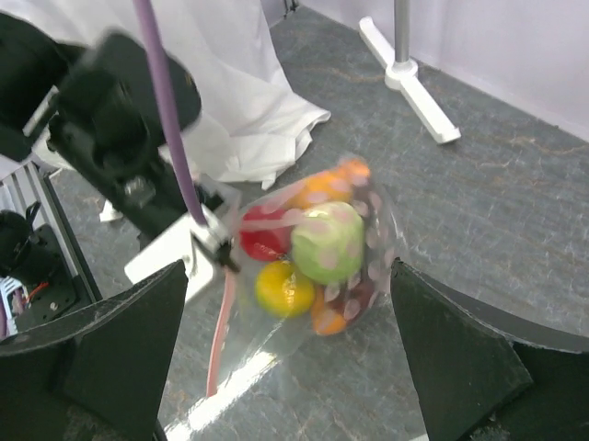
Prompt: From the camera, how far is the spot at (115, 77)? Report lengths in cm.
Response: 20.0cm.

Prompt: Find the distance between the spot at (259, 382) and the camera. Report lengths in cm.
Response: 44.9cm.

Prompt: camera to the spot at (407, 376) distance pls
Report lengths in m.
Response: 0.417m.

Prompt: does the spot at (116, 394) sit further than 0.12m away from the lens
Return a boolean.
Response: False

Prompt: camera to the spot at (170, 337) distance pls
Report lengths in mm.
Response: 130mm.

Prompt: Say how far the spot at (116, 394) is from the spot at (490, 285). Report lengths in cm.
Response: 46.5cm.

